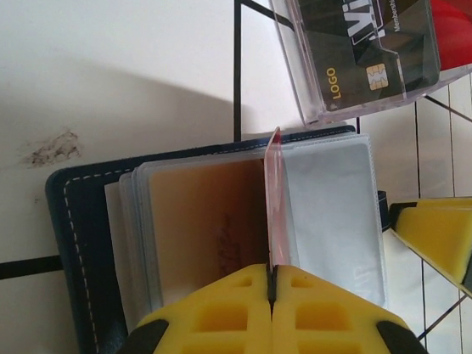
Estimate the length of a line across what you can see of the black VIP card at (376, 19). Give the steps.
Actual span ≈ 5.6 cm
Opposite edges: (306, 33), (429, 9)
Span in pixels = √((429 − 306)² + (33 − 9)²) = 125 px
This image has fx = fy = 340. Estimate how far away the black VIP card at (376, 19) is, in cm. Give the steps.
Depth = focal length × actual span / span in pixels = 340 × 5.6 / 125 = 15.2 cm
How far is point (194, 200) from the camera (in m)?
0.108
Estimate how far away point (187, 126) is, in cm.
12.0
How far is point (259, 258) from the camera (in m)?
0.123
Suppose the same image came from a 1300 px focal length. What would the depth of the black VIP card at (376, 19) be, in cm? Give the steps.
Depth = focal length × actual span / span in pixels = 1300 × 5.6 / 125 = 58.2 cm
